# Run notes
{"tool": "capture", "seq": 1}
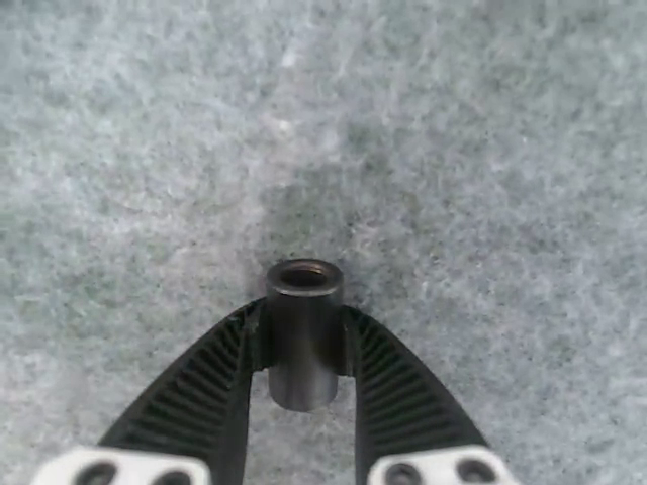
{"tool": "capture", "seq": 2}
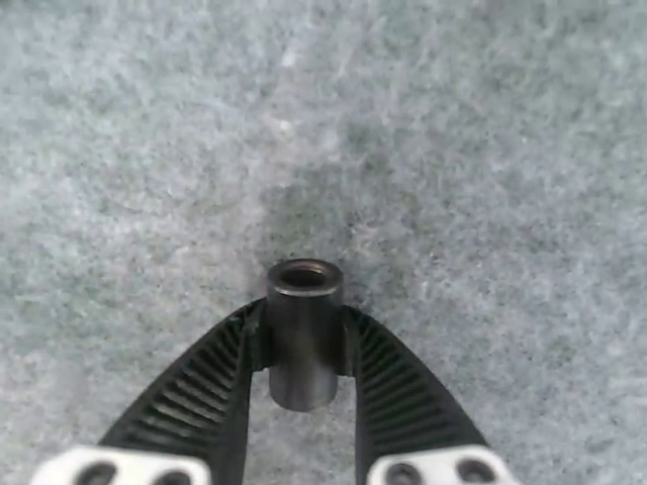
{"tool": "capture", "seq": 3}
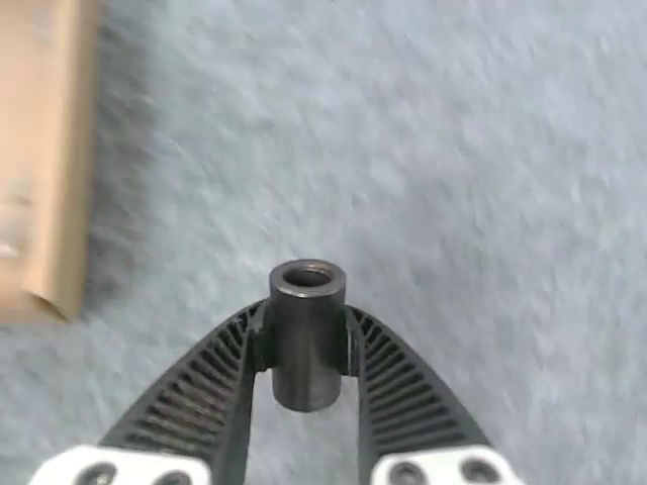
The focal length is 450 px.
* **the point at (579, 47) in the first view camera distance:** 10.8 cm
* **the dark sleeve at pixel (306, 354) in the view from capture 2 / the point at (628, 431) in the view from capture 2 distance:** 10.3 cm
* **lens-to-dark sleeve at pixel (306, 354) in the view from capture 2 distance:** 10.9 cm
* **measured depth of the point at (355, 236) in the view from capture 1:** 11.8 cm
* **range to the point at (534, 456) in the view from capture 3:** 18.9 cm
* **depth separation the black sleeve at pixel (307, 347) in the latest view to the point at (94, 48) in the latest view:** 8.6 cm
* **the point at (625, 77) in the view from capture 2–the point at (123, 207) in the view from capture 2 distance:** 12.7 cm
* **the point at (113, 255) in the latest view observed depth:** 17.6 cm
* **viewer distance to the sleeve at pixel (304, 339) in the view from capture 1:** 10.7 cm
